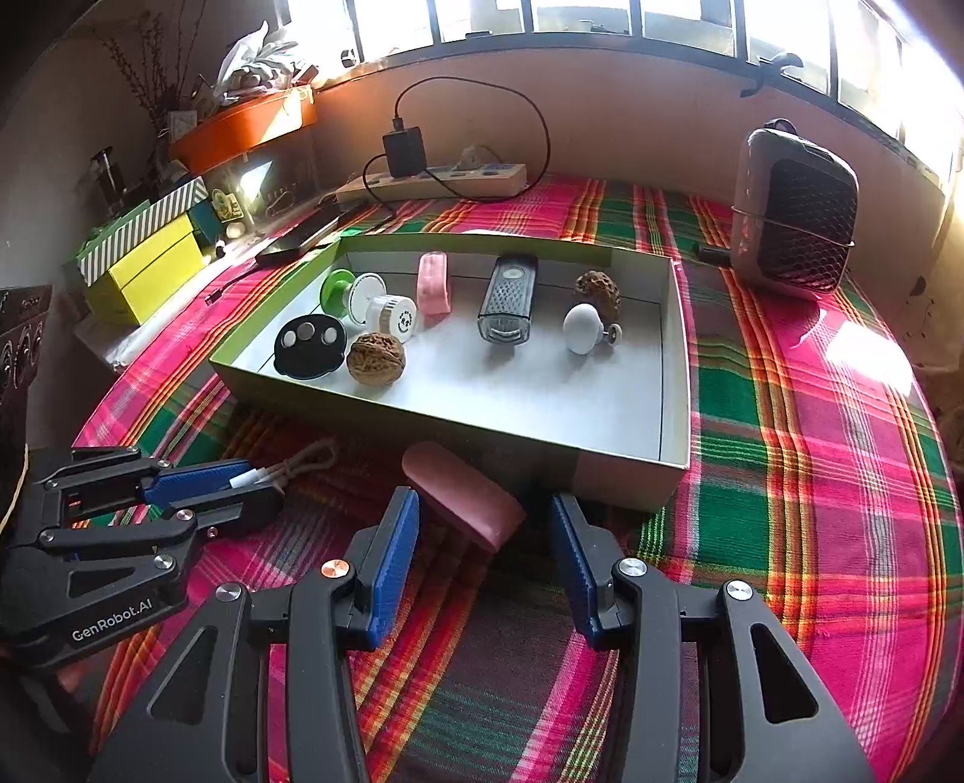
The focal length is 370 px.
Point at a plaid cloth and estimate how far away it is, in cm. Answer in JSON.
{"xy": [490, 623], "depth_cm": 11.3}
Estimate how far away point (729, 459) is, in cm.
13.9
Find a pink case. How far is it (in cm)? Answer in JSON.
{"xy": [470, 501], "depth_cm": 12.2}
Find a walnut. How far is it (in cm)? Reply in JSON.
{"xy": [376, 357], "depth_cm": 17.6}
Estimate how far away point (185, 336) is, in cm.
27.7
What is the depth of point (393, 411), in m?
0.14
